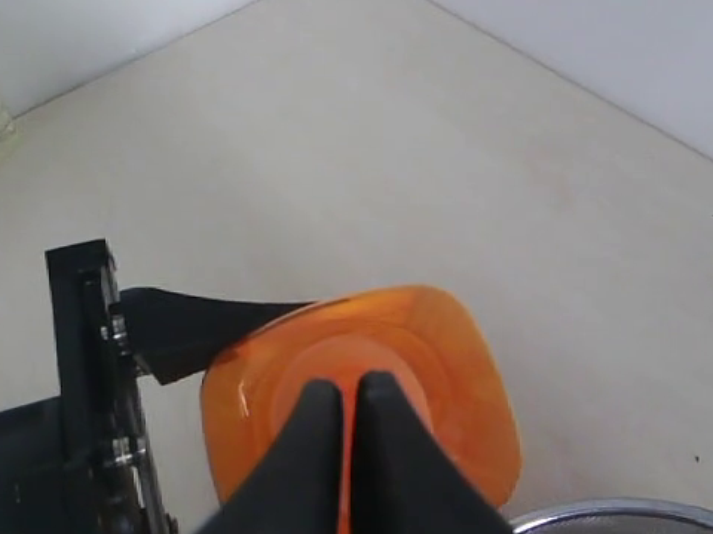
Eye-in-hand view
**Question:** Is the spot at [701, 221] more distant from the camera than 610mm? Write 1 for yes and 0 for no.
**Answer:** 0

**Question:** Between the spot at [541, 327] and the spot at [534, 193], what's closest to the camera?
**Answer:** the spot at [541, 327]

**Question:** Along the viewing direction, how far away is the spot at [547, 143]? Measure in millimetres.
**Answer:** 553mm

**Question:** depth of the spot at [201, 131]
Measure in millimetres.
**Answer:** 635mm

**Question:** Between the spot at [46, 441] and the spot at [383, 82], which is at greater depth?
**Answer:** the spot at [383, 82]

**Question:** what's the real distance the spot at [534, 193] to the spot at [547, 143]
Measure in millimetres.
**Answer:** 55mm

